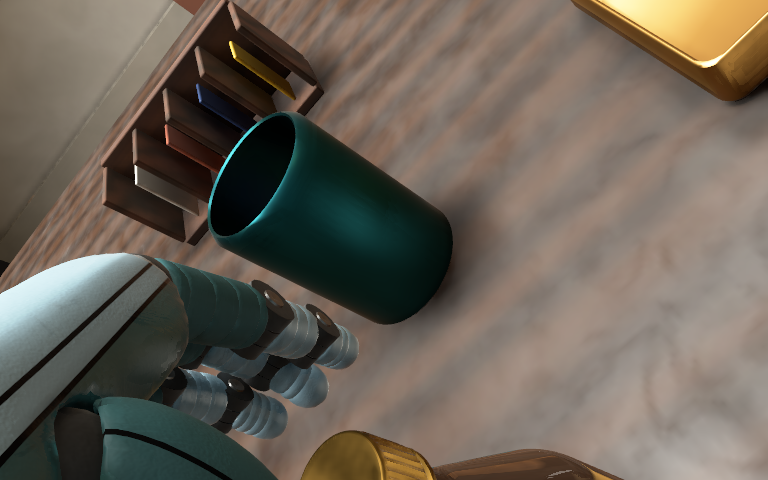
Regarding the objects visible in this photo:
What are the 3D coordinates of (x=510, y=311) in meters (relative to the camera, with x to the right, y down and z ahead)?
(0.072, 0.041, 0.380)

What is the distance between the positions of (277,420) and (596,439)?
18.7 cm

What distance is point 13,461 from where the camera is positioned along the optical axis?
0.208 ft

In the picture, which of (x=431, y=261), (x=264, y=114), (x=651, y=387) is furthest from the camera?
(x=264, y=114)

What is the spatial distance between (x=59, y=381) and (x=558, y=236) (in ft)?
1.08

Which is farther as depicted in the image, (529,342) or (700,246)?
(529,342)

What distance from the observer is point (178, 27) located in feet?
12.96

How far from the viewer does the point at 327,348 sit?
171 millimetres

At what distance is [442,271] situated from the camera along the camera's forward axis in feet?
1.40

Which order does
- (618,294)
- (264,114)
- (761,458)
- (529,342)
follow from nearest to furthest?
1. (761,458)
2. (618,294)
3. (529,342)
4. (264,114)

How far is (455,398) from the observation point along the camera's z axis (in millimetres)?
381

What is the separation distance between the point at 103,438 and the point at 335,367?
10.7 centimetres

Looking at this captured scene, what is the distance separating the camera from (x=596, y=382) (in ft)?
1.06

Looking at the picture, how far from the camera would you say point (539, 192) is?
40.3 centimetres

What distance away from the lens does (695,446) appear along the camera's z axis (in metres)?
0.28

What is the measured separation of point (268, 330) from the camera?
150 millimetres

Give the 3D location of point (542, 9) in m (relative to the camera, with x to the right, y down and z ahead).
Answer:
(0.112, -0.163, 0.475)

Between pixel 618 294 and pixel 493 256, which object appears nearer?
pixel 618 294

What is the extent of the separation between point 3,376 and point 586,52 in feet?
1.36

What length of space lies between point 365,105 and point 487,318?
0.27m

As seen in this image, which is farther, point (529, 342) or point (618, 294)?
point (529, 342)

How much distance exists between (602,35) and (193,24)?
84.1 cm

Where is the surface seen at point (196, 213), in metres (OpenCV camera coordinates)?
(-0.200, -0.028, 0.714)
